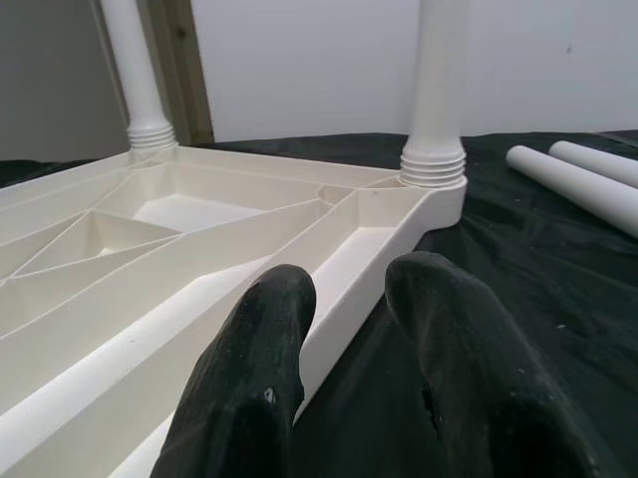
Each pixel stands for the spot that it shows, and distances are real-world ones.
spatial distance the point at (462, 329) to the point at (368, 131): 57.6 centimeters
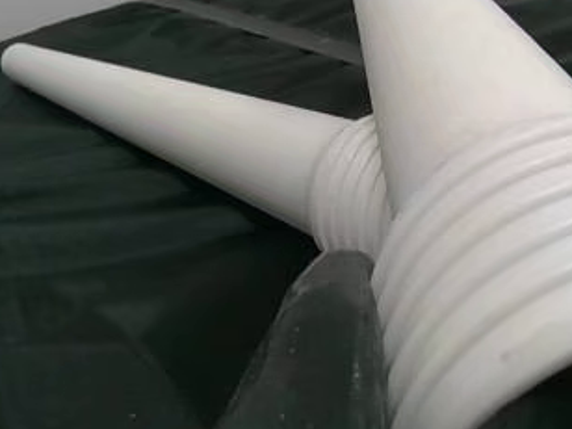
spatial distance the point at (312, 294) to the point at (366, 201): 5.7 centimeters
